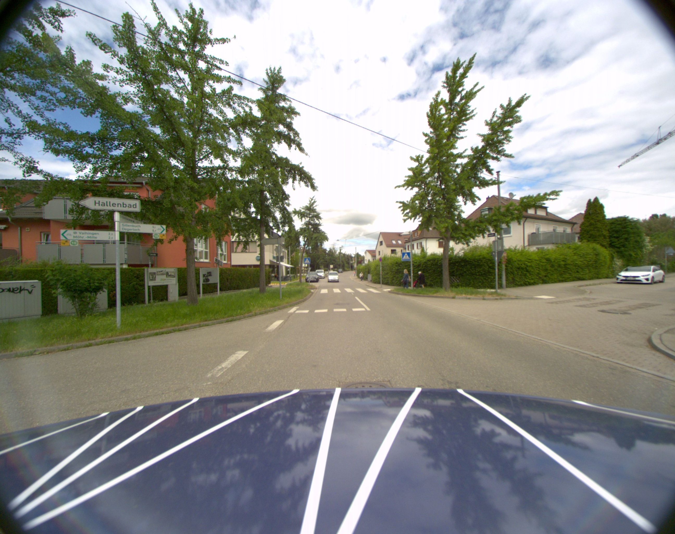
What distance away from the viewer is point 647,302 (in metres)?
11.3

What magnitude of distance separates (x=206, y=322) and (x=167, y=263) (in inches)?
489

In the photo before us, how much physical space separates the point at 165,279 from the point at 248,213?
6.35 meters

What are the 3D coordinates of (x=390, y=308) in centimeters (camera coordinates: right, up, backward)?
(225, -169, -1039)

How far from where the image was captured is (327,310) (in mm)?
10102

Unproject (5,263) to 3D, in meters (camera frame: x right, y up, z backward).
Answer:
(-20.04, 0.39, -14.25)

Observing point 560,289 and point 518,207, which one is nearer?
point 518,207

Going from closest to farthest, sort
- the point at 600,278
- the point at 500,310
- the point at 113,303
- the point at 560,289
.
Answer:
the point at 500,310 < the point at 113,303 < the point at 560,289 < the point at 600,278

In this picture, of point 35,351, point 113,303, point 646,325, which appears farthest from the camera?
point 113,303

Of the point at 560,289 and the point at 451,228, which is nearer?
the point at 451,228

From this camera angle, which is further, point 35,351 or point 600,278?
point 600,278

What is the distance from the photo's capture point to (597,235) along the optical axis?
963 inches

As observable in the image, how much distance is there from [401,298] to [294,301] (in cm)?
616

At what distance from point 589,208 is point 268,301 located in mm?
34010

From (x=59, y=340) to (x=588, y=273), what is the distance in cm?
3413

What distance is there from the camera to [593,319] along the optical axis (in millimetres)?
7980

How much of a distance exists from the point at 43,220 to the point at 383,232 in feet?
212

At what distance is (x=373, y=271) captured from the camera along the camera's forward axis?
32015mm

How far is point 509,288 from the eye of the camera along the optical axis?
56.6 ft

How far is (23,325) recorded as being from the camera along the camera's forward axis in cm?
712

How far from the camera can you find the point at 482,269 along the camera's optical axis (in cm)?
1632

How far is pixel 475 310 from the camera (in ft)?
31.8

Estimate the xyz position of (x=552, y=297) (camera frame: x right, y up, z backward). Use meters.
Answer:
(11.86, -1.53, -13.16)
